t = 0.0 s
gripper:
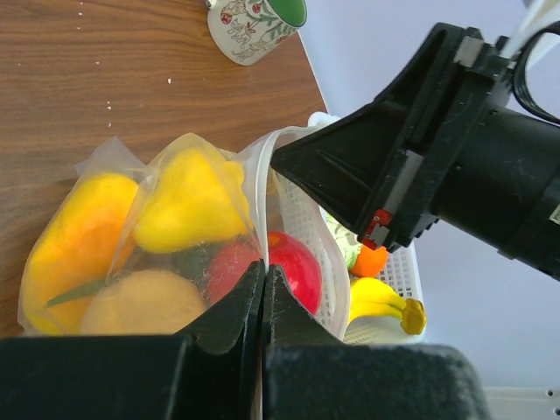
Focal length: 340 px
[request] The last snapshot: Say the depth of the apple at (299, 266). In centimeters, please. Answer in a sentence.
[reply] In camera coordinates, the apple at (299, 266) has a depth of 21.3 cm.
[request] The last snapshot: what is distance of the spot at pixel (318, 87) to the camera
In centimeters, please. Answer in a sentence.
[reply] The camera is separated from the spot at pixel (318, 87) by 69.7 cm.
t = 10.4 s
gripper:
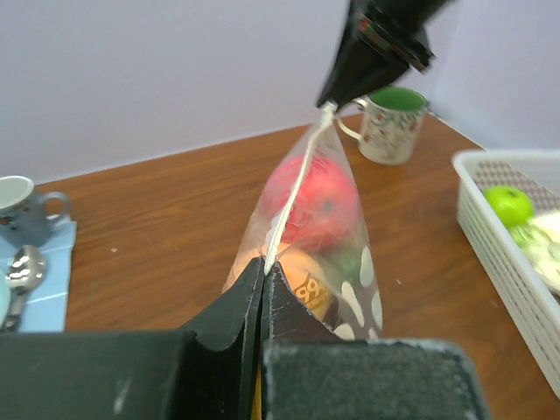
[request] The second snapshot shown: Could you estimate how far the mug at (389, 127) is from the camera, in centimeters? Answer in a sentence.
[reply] The distance between the camera and the mug at (389, 127) comes out to 59.0 cm.
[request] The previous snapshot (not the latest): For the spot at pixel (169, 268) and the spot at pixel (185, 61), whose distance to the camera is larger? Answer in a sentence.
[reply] Between the spot at pixel (169, 268) and the spot at pixel (185, 61), the more distant from the lens is the spot at pixel (185, 61).
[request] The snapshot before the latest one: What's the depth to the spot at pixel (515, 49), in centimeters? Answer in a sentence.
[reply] By my estimate, the spot at pixel (515, 49) is 13.6 cm from the camera.
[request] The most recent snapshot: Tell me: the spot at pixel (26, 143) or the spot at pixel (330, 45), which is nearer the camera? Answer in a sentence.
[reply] When the spot at pixel (26, 143) and the spot at pixel (330, 45) are compared by distance to the camera, the closer is the spot at pixel (26, 143).
